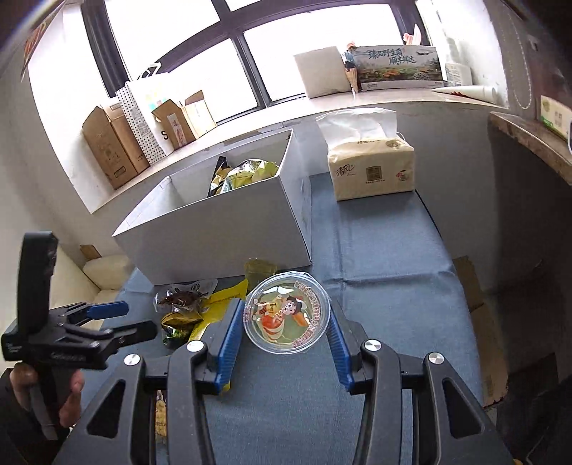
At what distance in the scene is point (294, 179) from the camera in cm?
25.8

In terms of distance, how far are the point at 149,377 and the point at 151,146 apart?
95.0cm

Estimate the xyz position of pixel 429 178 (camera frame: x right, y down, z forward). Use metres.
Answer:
(0.329, -0.154, 0.393)

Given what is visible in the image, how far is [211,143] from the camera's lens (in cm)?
48.0

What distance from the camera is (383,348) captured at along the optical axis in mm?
72

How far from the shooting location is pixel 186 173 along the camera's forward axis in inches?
16.09

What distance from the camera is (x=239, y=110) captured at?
2.903 ft

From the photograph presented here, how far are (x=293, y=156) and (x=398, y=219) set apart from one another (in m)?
0.168

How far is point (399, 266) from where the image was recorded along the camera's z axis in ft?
0.712

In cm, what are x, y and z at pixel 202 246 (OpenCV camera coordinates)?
(-9.9, 0.0, 26.0)

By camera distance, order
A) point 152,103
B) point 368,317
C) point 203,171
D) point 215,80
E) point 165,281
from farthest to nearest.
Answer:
point 215,80 → point 152,103 → point 203,171 → point 165,281 → point 368,317

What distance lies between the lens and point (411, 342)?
156 mm

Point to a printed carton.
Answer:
[396, 67]

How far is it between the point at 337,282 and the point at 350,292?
21 mm

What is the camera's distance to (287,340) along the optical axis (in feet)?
0.330

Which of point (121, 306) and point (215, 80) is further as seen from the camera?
point (215, 80)

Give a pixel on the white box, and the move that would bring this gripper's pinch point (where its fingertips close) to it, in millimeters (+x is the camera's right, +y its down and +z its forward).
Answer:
[229, 229], offset (-59, -56, 107)

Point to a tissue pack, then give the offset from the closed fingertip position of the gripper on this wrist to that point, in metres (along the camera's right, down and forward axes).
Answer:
(371, 167), offset (0.131, -0.153, 0.160)

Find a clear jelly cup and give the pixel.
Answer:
(286,312)

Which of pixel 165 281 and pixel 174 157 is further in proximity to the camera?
pixel 174 157

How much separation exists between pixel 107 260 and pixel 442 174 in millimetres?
1354
